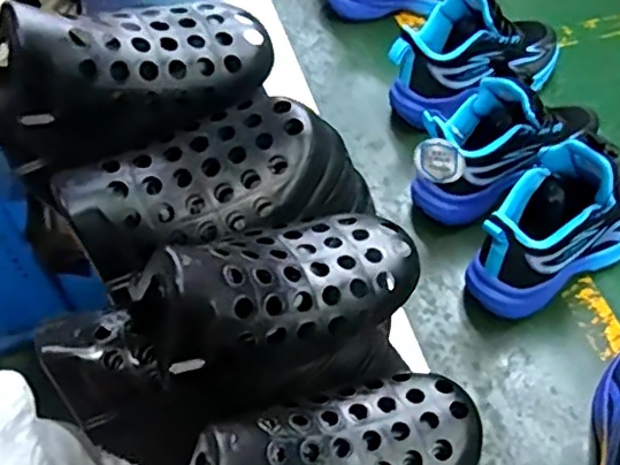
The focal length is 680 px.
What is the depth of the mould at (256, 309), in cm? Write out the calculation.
Edges: (129, 314), (419, 260)
Actual span ≈ 15.1 cm
Span in the image = sqrt((419 - 129)^2 + (314 - 260)^2) = 295 px
Distance from the camera = focal length * actual span / span in the image = 680 * 15.1 / 295 = 34.8 cm
